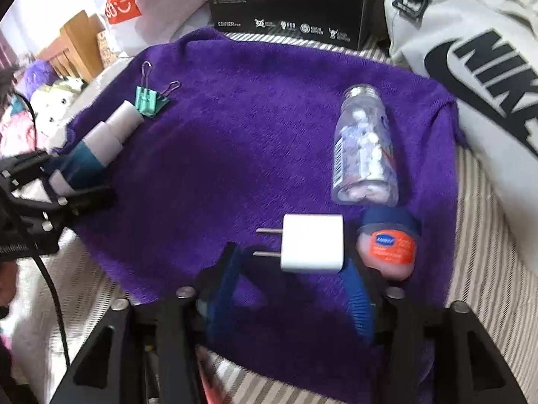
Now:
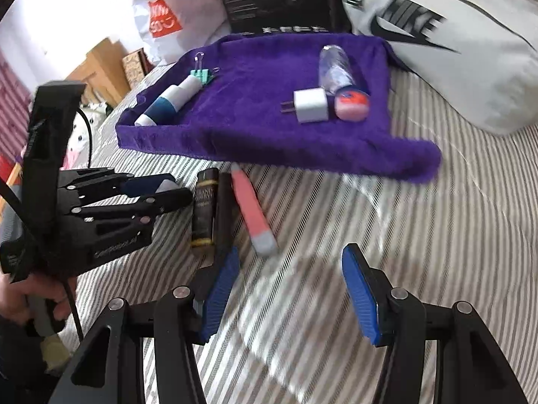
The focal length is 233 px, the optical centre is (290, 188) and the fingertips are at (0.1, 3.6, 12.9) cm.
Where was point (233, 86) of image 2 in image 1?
[191, 128]
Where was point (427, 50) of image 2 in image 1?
[519, 150]
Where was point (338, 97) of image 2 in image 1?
[368, 237]
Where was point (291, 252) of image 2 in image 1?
out of view
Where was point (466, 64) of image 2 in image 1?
out of view
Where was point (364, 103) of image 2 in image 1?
[409, 260]
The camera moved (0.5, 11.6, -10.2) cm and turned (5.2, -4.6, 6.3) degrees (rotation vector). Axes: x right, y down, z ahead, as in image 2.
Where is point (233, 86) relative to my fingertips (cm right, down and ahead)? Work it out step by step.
Match in image 1: (191, 128)
Lens distortion: too large to triangulate
Depth by eye ≈ 28.2 cm
Right of the camera ≈ -7.7 cm
Down from the camera ≈ -13.7 cm
Offset = (right, down, depth) − fingertips = (-7.7, -13.7, 28.2) − (0.1, 3.6, 12.9) = (-7.8, -17.3, 15.3) cm
Would closing now pinch that exact spot? no
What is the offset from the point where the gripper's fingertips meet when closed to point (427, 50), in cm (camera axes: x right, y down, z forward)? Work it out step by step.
Match in image 1: (519, 150)
Lens distortion: too large to triangulate
Depth by eye ≈ 18.5 cm
Right of the camera ≈ 14.7 cm
Down from the camera ≈ -14.9 cm
Offset = (right, down, depth) − fingertips = (14.7, -14.9, 18.5) − (0.1, 3.6, 12.9) = (14.6, -18.5, 5.6) cm
Would closing now pinch that exact spot? no
